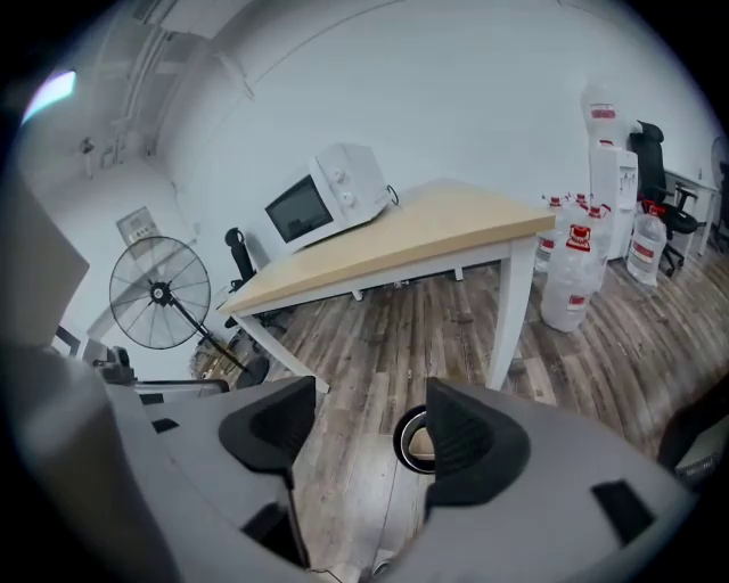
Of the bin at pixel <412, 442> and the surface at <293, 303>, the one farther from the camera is the bin at pixel <412, 442>.
